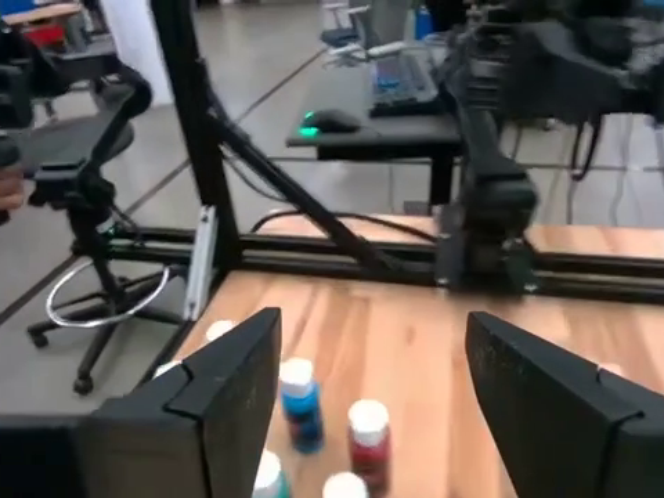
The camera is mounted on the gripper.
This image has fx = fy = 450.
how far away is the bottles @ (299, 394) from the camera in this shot 0.38 m
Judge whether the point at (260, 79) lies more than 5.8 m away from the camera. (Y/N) N
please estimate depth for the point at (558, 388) 0.07 m
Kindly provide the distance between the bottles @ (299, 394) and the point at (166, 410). 0.33 m
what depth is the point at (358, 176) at 2.82 m
